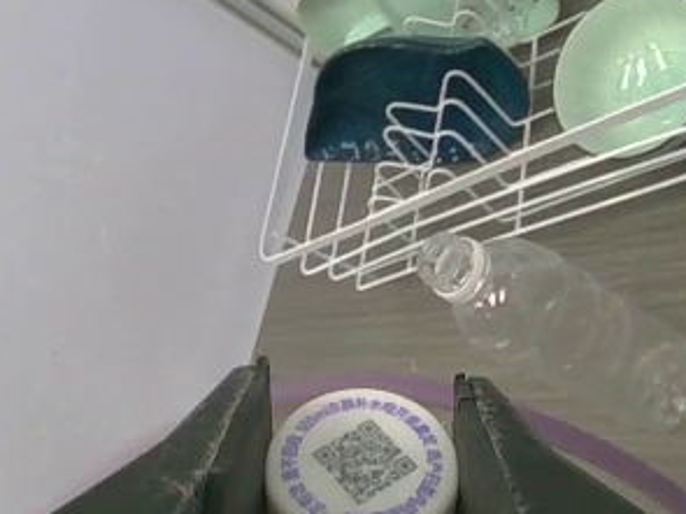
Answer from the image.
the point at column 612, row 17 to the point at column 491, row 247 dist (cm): 23.6
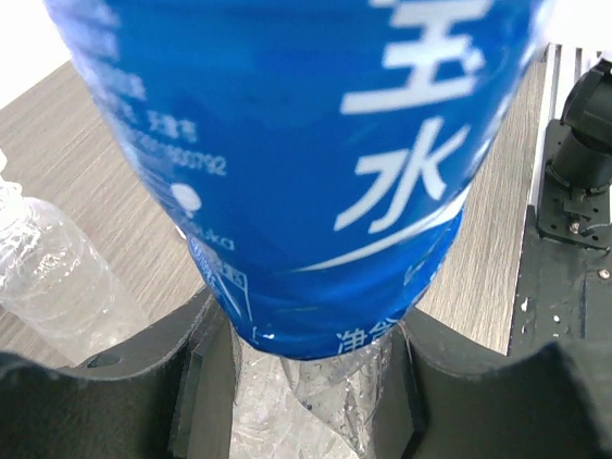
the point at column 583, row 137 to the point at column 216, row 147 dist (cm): 48.6
